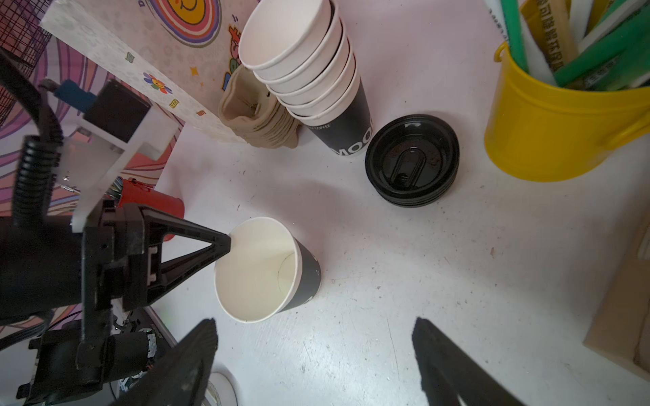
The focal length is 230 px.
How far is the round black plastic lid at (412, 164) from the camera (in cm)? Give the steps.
Physical size: about 9.7 cm
Edge pixels: (412, 114), (412, 206)
Size in pixels = 206 - 114 = 92 px
Depth = focal length * physical size / size in pixels = 230 * 9.7 / 92 = 24.2 cm
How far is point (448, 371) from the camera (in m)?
0.075
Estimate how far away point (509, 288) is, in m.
0.206
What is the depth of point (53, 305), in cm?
14.7
